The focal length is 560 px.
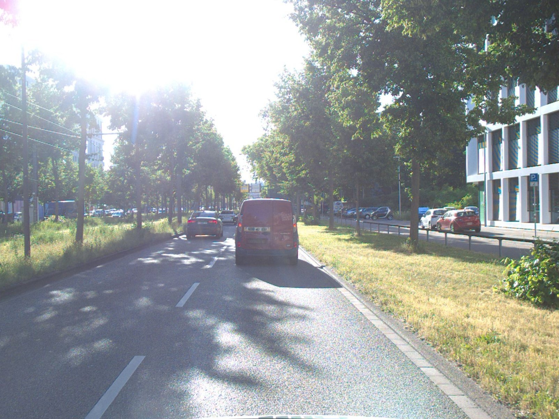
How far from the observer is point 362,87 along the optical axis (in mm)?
19210

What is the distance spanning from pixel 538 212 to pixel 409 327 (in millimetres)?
32193

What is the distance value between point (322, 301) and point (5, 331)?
4.79 metres

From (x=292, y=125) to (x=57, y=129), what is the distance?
21.7 m

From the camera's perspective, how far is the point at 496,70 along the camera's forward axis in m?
10.9

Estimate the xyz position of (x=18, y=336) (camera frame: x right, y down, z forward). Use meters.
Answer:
(-3.13, 1.45, 6.73)

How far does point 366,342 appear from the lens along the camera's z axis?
21.5ft

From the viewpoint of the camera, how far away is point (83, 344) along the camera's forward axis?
6.50 meters

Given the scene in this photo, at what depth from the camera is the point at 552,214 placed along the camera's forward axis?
41414 mm

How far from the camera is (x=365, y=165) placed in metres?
27.6

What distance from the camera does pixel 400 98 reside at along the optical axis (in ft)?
63.2

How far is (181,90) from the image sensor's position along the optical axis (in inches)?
1070

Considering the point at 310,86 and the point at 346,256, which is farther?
the point at 310,86

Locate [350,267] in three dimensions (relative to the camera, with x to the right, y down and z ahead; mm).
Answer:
(1707, 1339, 13653)

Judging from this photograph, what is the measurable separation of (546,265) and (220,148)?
50290mm

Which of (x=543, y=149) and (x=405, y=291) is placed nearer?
(x=405, y=291)

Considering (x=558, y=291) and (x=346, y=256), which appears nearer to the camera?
(x=558, y=291)

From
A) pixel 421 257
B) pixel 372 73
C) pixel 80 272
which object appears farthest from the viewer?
pixel 372 73

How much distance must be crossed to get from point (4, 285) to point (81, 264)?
401 centimetres

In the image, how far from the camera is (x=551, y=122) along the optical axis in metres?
34.1

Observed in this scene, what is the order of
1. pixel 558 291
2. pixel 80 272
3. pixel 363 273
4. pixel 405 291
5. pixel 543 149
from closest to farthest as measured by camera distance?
pixel 558 291 → pixel 405 291 → pixel 363 273 → pixel 80 272 → pixel 543 149

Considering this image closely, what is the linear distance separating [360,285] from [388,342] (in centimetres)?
422

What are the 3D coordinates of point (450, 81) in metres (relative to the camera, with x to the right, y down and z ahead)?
(4.84, -3.46, 16.05)
